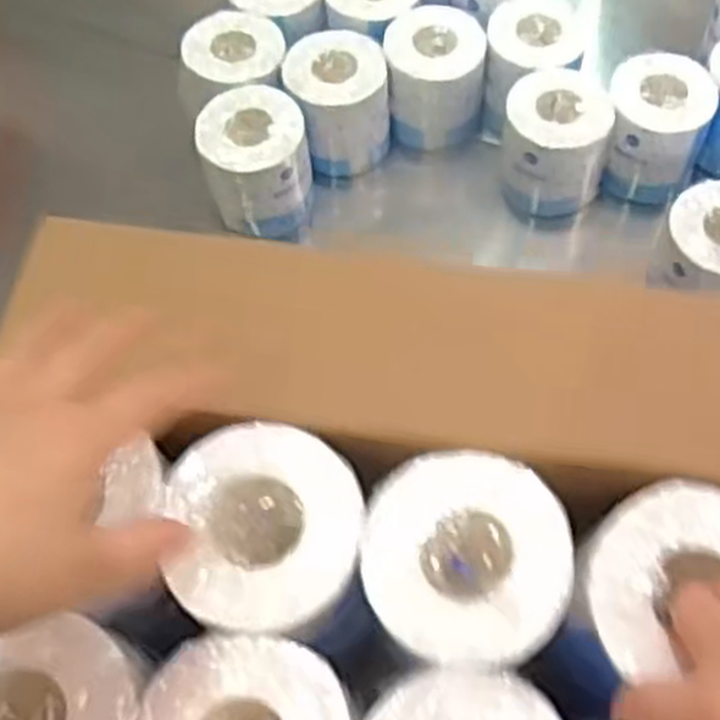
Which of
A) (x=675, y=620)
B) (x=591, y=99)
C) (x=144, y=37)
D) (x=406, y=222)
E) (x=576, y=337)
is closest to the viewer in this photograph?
(x=675, y=620)

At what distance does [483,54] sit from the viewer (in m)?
0.920

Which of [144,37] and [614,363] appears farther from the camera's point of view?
[144,37]

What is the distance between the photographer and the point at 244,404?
426 mm

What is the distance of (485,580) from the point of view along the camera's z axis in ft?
1.466

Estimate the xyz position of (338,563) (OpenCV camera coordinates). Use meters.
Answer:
(-0.010, 0.096, 0.461)

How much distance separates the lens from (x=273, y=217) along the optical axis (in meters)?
0.927

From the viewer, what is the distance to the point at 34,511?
12.85 inches

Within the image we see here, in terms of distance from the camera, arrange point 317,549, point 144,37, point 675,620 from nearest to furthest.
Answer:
point 675,620, point 317,549, point 144,37

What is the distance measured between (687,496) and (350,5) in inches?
26.57

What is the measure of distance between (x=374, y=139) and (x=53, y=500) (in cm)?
68.4

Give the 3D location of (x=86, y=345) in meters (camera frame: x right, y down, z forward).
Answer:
(-0.109, -0.006, 0.388)

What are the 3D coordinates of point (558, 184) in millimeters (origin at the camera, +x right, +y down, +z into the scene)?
(190, -168, 912)

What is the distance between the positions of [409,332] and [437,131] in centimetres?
52.2

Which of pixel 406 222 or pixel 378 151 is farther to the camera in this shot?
pixel 406 222

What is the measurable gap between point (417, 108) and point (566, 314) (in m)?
0.493

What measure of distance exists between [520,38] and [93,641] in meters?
0.695

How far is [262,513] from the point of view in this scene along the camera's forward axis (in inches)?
18.43

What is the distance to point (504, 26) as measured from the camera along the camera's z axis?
919mm

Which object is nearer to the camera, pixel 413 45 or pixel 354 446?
pixel 354 446

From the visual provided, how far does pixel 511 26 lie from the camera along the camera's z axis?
921 mm

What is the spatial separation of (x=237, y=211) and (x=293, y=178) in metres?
0.062

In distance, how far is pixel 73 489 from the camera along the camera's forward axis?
1.120 feet
